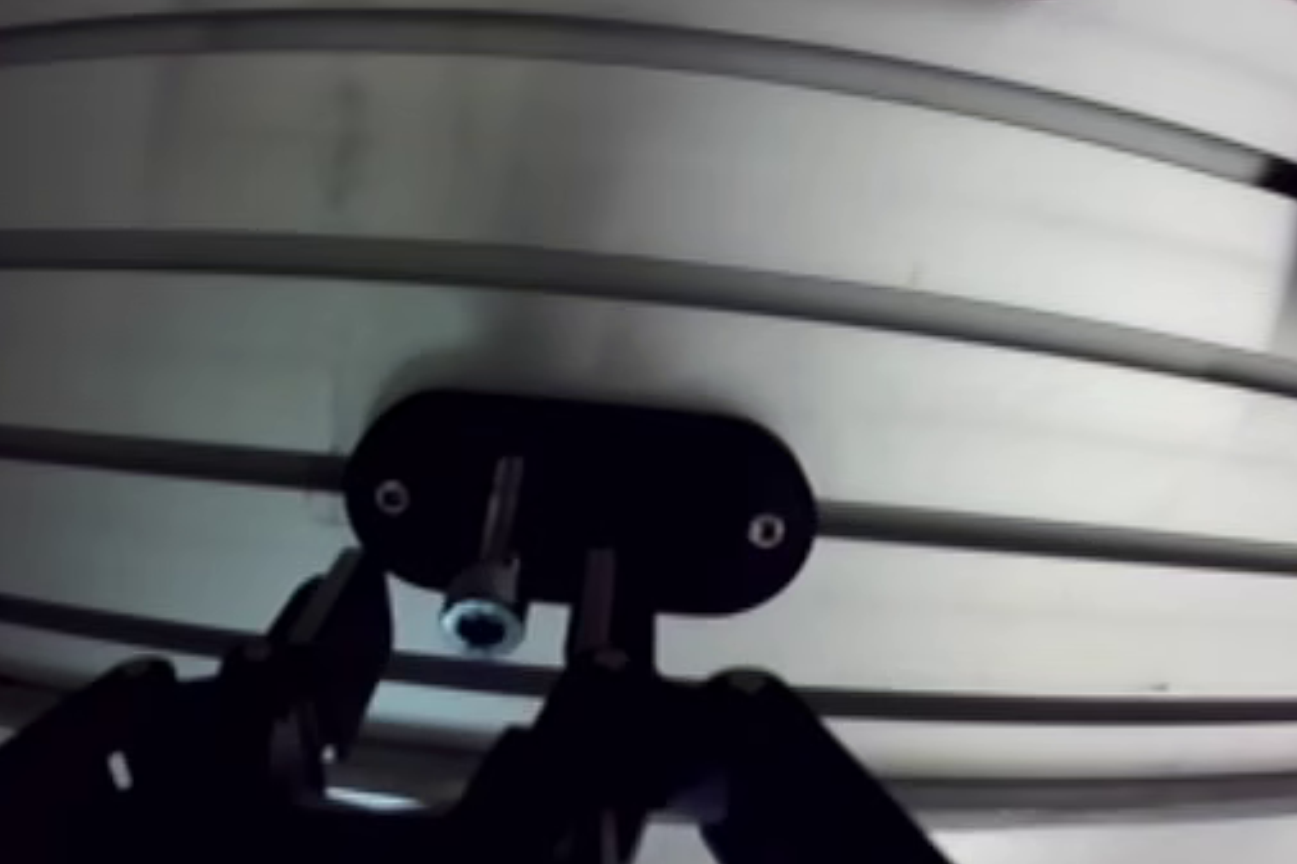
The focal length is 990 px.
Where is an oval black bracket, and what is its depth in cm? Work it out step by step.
Pixel: (670, 488)
Opposite edges: (344, 482), (816, 525)
Size in the image = √((816 − 344)² + (525 − 482)²) = 474 px
Real size ≈ 10.4 cm
Depth = focal length × real size / size in the image = 990 × 10.4 / 474 = 21.7 cm
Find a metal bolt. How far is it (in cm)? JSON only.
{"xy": [765, 524], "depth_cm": 21.2}
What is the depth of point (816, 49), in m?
0.19
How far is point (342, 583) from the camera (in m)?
0.15
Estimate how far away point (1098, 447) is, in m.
0.22
